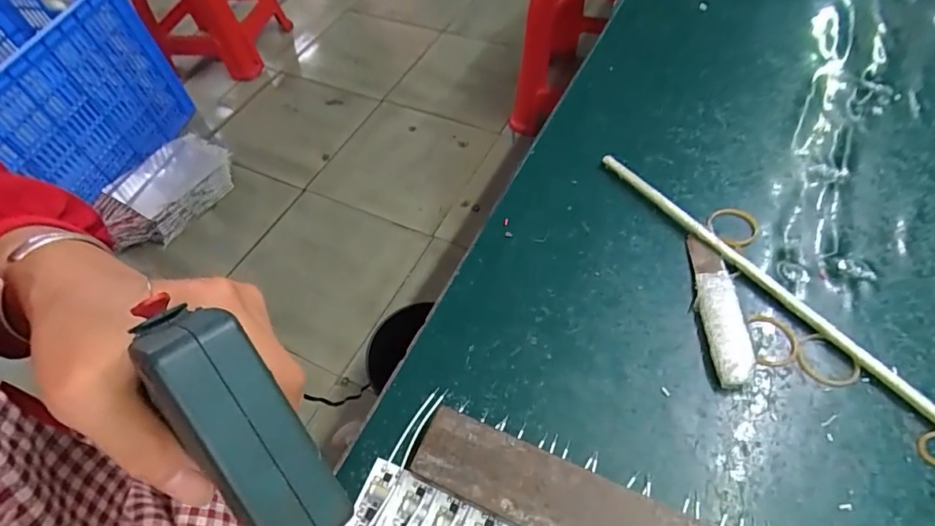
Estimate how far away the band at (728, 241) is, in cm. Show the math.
Edges: (715, 210), (753, 241)
Real size ~ 3.1 cm
Size in the image = sqrt((753 - 715)**2 + (241 - 210)**2) = 49 px
Focal length ~ 500 px
Depth = focal length * real size / size in the image = 500 * 3.1 / 49 = 31.6 cm
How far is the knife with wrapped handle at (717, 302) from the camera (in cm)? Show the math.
Edges: (689, 234), (738, 388)
Real size ~ 9.1 cm
Size in the image = sqrt((738 - 689)**2 + (388 - 234)**2) = 162 px
Depth = focal length * real size / size in the image = 500 * 9.1 / 162 = 28.1 cm
